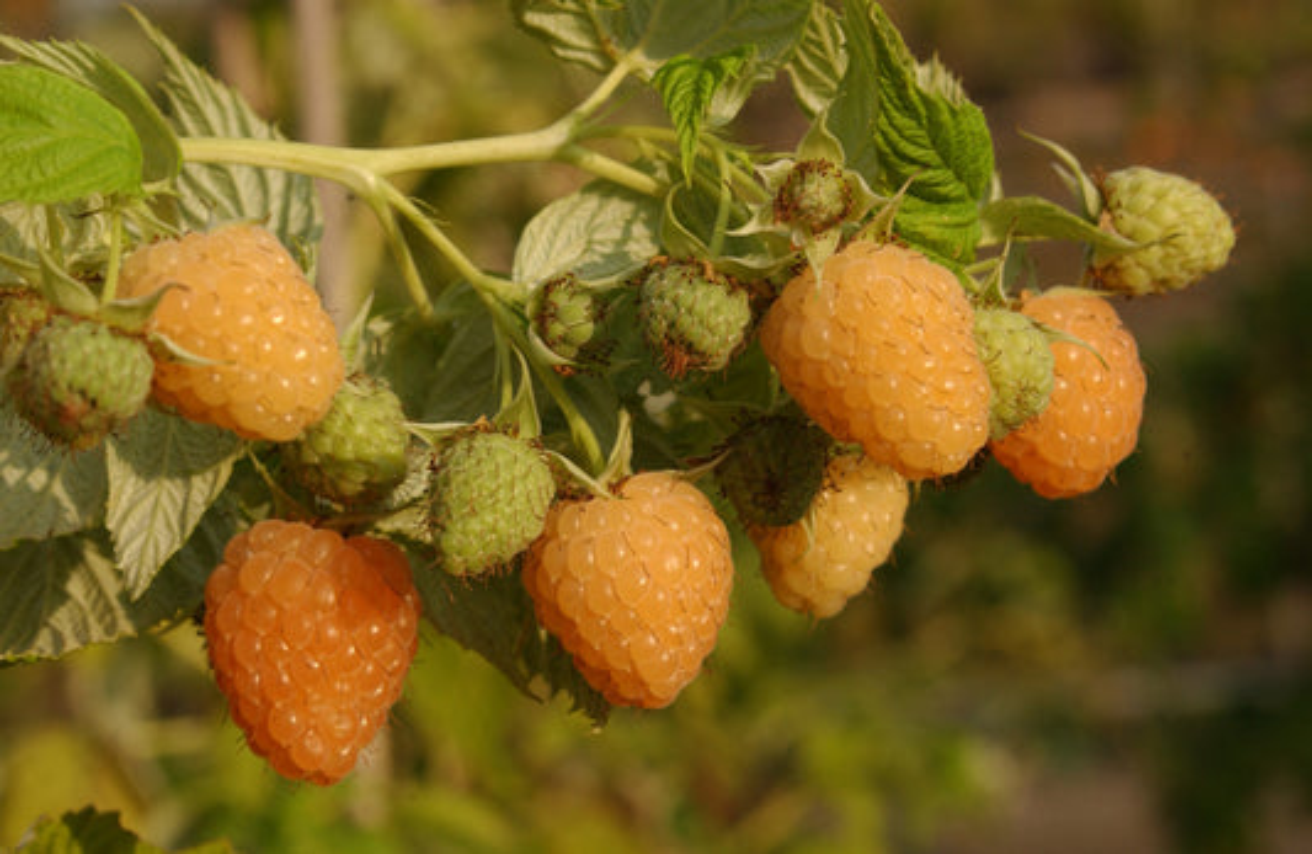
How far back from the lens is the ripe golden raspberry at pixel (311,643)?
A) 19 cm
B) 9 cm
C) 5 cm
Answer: A)
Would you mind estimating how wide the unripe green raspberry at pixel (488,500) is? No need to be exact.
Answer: 1 cm
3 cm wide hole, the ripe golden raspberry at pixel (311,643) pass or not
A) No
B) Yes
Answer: B)
